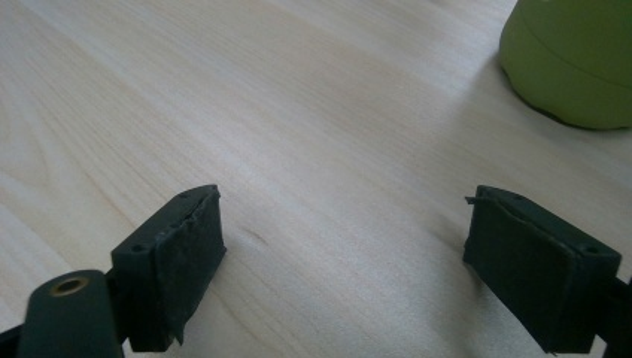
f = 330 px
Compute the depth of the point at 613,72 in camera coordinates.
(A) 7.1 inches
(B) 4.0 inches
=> B
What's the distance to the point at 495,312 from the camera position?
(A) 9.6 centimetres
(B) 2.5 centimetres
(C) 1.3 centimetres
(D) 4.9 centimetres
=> A
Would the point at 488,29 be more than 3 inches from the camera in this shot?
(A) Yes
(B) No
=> A
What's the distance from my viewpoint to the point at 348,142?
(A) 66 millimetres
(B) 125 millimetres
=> B
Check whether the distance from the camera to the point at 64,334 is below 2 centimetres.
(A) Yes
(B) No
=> B
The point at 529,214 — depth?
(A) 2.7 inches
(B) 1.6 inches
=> A
